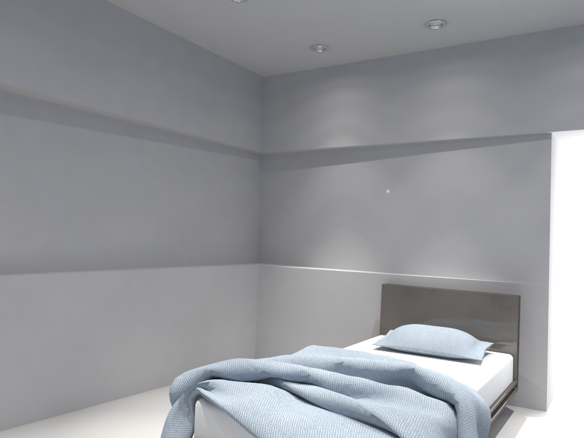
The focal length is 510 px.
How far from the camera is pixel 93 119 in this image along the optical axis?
3536 mm

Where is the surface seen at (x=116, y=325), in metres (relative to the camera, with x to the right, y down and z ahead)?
(-1.23, 0.75, 3.54)

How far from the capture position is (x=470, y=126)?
3.94m

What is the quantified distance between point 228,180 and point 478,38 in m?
2.42

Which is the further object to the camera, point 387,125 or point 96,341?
point 387,125

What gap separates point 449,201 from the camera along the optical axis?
406 centimetres

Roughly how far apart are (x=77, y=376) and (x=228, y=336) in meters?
1.41

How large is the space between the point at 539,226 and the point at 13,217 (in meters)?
3.55

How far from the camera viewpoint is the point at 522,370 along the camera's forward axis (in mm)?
3685

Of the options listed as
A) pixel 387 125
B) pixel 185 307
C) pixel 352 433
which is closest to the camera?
pixel 352 433

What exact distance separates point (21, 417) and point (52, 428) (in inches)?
8.1

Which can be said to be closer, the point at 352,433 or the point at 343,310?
the point at 352,433

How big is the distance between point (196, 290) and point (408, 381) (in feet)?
7.12

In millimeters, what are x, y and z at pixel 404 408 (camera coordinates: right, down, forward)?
(489, 820, 2194)

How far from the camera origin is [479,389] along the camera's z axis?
8.90 feet

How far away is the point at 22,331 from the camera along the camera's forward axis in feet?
9.93

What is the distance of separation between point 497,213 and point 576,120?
2.75 feet

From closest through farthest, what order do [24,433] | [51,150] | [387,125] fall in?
[24,433]
[51,150]
[387,125]

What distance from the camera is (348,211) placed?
179 inches

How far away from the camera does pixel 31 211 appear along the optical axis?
317cm

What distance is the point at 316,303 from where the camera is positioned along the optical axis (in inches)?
175

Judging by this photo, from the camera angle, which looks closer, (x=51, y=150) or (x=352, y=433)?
(x=352, y=433)

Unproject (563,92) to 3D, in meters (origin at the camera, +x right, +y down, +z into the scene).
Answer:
(1.93, -0.90, 3.61)
